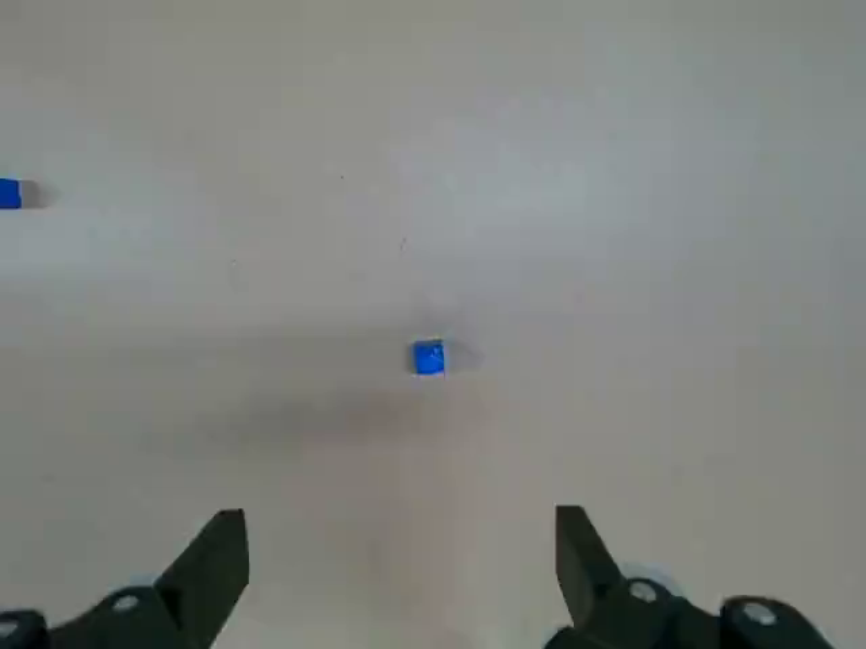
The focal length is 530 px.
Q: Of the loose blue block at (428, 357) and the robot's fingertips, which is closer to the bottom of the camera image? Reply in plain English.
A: The robot's fingertips are nearer the bottom of the camera image than the loose blue block at (428, 357).
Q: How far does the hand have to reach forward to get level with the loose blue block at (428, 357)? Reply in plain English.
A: Around 42.3 centimetres to go.
